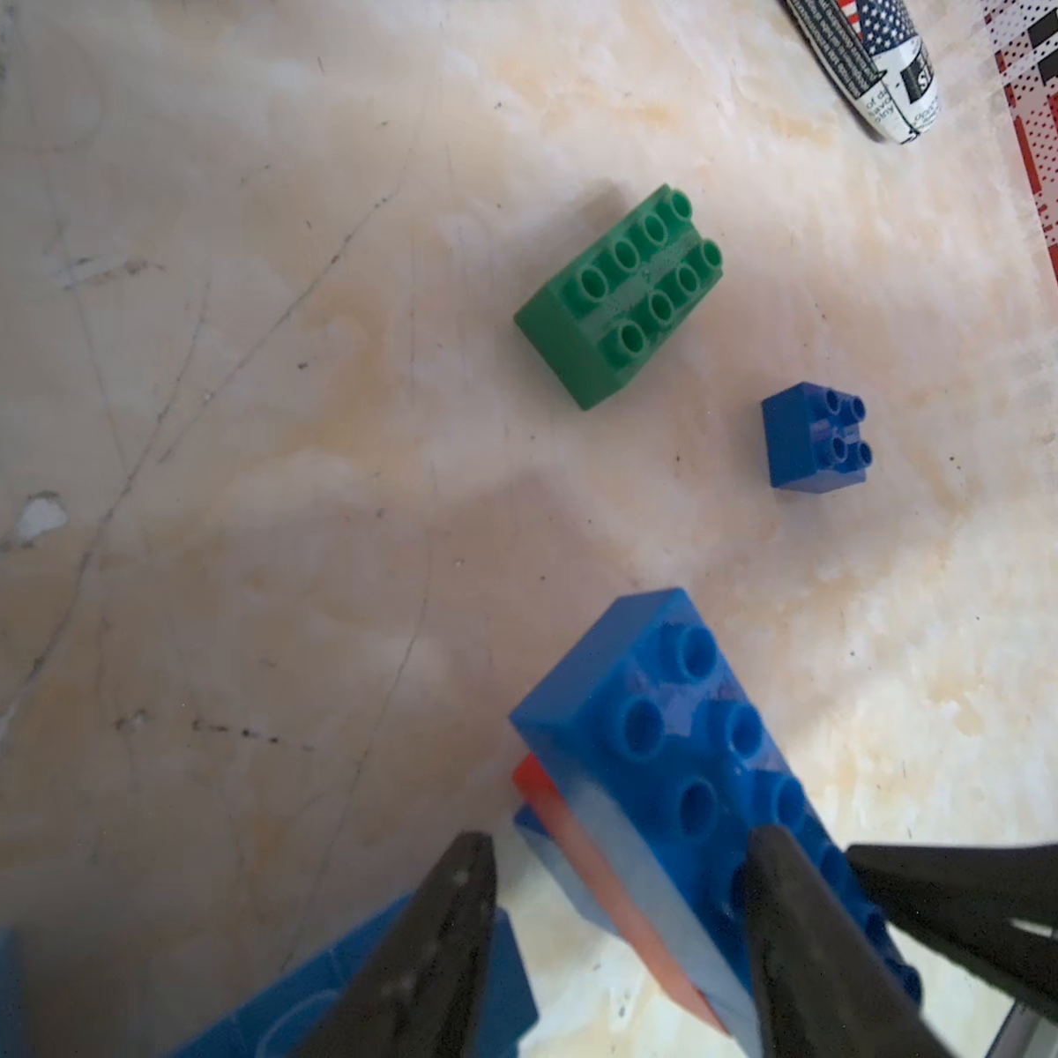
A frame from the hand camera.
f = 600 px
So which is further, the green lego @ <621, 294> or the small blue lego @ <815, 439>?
The small blue lego.
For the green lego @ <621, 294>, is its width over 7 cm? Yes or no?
No.
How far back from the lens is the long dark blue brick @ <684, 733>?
4.0 in.
